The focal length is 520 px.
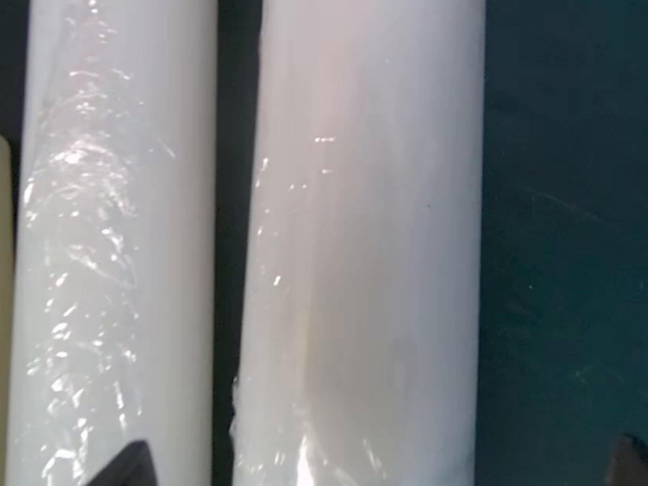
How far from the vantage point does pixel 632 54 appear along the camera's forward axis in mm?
183

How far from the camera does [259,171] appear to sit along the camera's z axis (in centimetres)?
14.7

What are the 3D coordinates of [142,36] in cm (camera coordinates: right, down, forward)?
(-5.2, -5.6, 15.1)

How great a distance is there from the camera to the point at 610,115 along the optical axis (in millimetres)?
184

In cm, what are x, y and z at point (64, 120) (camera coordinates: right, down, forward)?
(-7.3, -3.3, 15.4)

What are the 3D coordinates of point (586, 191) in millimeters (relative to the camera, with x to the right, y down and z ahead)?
(97, -18, 185)

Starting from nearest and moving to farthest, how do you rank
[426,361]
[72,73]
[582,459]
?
[426,361], [72,73], [582,459]

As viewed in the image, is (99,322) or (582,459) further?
(582,459)

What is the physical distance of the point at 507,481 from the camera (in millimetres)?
187

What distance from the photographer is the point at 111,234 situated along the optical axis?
151mm

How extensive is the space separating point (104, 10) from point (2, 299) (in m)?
0.10

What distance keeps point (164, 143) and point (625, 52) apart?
16.7cm

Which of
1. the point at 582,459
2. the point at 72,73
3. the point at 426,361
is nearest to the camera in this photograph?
the point at 426,361

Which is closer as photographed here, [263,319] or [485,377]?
[263,319]

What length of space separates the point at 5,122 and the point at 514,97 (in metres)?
0.20

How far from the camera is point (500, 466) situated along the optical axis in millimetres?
187

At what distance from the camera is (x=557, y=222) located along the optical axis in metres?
0.19

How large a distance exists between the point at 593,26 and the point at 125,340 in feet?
0.62

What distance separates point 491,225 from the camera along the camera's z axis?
18.9 centimetres

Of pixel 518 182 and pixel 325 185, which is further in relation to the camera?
pixel 518 182

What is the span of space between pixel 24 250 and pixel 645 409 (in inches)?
8.14

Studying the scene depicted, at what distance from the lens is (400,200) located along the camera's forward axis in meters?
0.13

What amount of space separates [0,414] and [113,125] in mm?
101
